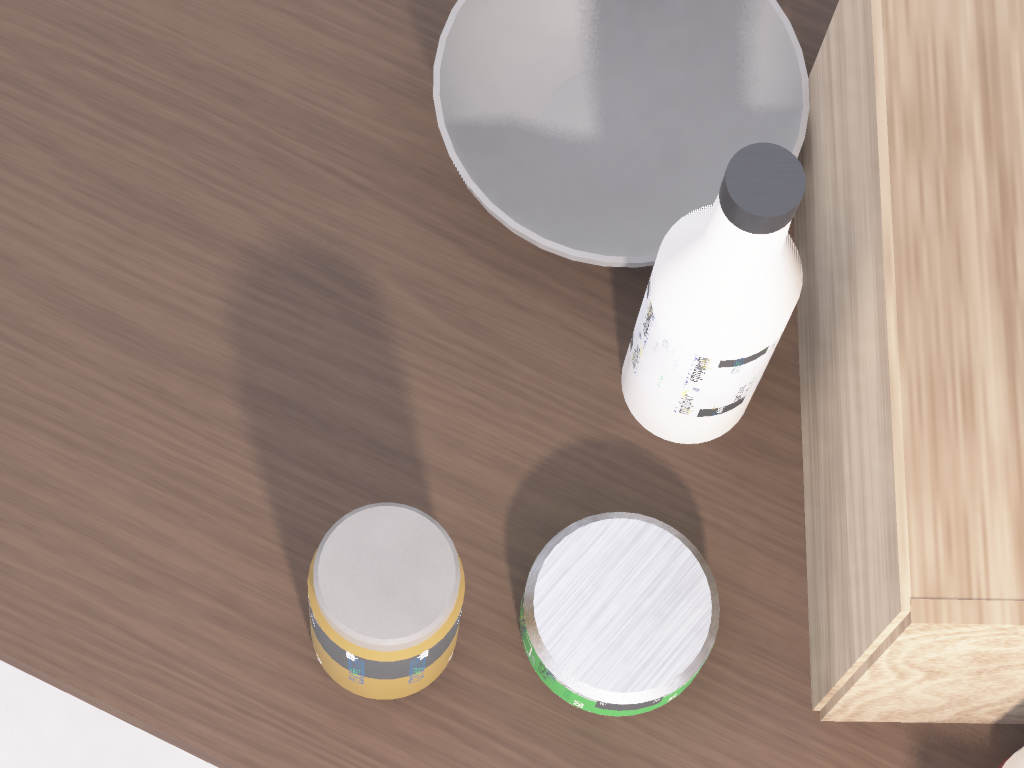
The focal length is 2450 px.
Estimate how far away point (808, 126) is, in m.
1.118
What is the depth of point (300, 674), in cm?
106.7
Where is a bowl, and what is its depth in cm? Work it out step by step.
Pixel: (612, 112)
Edges: (441, 133), (805, 133)
Span in pixels = 805 - 441 = 364 px
Physical span ≈ 16.5 cm
Distance from the camera = focal length * physical span / span in pixels = 2450 * 16.5 / 364 = 111.1 cm
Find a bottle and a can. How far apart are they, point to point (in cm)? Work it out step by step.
Bottle: at (717, 301), depth ≈ 96.5 cm
Can: at (619, 613), depth ≈ 104.9 cm
Difference in the image plane ≈ 13.6 cm
Depth difference = 104.9 - 96.5 = 8.4 cm
Total distance = sqrt(difference in the image plane^2 + depth difference^2) = sqrt(13.6^2 + 8.4^2) = 16.0 cm
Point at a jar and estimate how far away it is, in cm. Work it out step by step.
Pixel: (385, 600)
Edges: (309, 601), (462, 601)
Span in pixels = 462 - 309 = 153 px
Physical span ≈ 6.2 cm
Distance from the camera = focal length * physical span / span in pixels = 2450 * 6.2 / 153 = 99.3 cm
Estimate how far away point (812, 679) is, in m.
1.076
